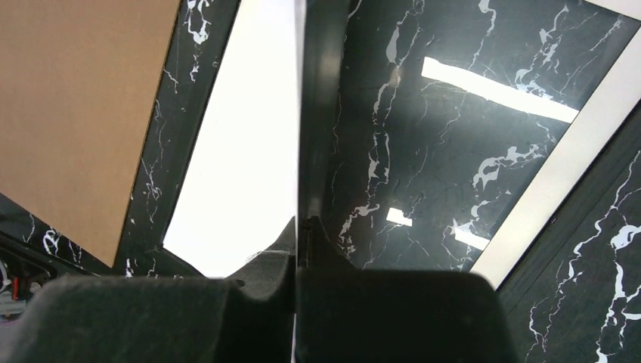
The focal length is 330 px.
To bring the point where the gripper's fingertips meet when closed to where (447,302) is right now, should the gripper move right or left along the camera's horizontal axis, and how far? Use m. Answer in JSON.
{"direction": "right", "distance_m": 0.020}

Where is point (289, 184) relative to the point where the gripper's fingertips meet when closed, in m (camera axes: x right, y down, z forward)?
(-0.023, -0.018, 0.164)

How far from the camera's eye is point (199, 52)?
1.030 feet

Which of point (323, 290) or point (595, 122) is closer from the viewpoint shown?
point (323, 290)

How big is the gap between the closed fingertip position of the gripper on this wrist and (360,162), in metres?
0.151

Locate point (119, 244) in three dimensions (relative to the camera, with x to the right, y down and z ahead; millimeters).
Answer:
(-248, 73, 398)

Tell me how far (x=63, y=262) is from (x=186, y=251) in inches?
8.77

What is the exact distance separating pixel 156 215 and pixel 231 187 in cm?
11.0

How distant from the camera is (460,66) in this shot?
251 millimetres

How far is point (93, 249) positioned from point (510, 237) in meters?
0.469

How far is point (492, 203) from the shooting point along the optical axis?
26.4cm

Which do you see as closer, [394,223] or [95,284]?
[95,284]

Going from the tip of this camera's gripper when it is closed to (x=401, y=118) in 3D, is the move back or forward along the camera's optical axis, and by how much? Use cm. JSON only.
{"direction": "forward", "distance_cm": 12.2}

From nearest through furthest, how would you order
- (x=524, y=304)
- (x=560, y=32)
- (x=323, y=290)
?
(x=323, y=290)
(x=560, y=32)
(x=524, y=304)

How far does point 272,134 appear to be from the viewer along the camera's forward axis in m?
0.308

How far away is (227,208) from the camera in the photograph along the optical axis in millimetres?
337

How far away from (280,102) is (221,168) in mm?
90

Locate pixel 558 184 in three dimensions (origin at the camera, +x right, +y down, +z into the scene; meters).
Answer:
(0.180, -0.001, 0.247)

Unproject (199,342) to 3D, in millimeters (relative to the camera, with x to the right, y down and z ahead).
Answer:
(-11, 14, 29)

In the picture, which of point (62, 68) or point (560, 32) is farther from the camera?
point (62, 68)

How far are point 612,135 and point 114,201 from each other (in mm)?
481

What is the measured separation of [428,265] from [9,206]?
55.1 centimetres

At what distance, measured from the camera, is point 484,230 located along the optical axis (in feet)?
0.885

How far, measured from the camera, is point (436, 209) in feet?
0.912

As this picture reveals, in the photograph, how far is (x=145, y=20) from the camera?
323 millimetres

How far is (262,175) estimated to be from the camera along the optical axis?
319mm

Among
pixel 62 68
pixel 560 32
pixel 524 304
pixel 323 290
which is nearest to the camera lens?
pixel 323 290
